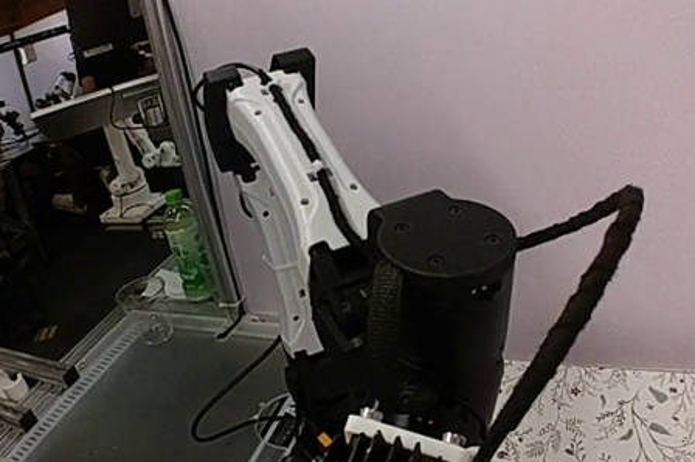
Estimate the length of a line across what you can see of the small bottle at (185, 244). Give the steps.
Physical span ≈ 20.6 cm
Edges: (171, 191), (202, 302)
Apparent span = √((202 - 171)² + (302 - 191)²) = 115 px
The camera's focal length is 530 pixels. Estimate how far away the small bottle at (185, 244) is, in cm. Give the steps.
Distance = focal length × physical span / apparent span = 530 × 20.6 / 115 = 94.9 cm
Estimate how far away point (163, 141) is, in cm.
119.6
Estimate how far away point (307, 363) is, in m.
0.538
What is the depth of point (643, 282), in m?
0.619
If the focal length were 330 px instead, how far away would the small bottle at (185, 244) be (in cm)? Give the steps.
Distance = focal length × physical span / apparent span = 330 × 20.6 / 115 = 59.1 cm
